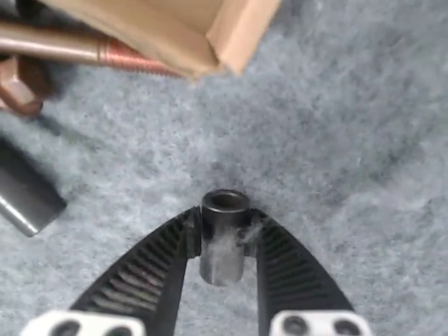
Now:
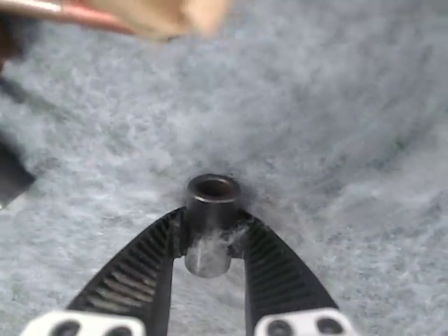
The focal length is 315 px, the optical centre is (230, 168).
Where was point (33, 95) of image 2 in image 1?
[68, 129]
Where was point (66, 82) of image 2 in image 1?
[99, 116]
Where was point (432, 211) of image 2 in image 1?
[425, 217]
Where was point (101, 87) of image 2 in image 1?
[131, 119]
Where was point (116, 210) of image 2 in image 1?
[141, 230]
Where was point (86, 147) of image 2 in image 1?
[116, 173]
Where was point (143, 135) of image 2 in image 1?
[168, 159]
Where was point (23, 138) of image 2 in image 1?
[58, 166]
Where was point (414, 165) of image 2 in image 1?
[406, 176]
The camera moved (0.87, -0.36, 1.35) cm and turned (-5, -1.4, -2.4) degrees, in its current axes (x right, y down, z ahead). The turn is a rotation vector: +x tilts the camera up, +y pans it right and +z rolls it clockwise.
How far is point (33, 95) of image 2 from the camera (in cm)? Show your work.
Same point in image 1: (68, 129)
Lens distortion: small
Without the rotation = (68, 129) rotated by (5, 1.4, 2.4) degrees = (78, 95)
Disparity in x = 78 - 33 = 45 px
Pixels from centre = 78 - 230 = -152 px
Depth = (focal length · move right - pixels from centre · move ahead) / disparity = (315 · 0.87 - (-152) · 1.35) / 45 = (274.05 - (-205.2)) / 45 = 479.25 / 45 = 10.7 cm
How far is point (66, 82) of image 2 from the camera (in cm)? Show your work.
Same point in image 1: (99, 116)
Lens distortion: small
Without the rotation = (99, 116) rotated by (5, 1.4, 2.4) degrees = (108, 83)
Disparity in x = 108 - 66 = 42 px
Pixels from centre = 108 - 230 = -122 px
Depth = (focal length · move right - pixels from centre · move ahead) / disparity = (315 · 0.87 - (-122) · 1.35) / 42 = (274.05 - (-164.7)) / 42 = 438.75 / 42 = 10.4 cm
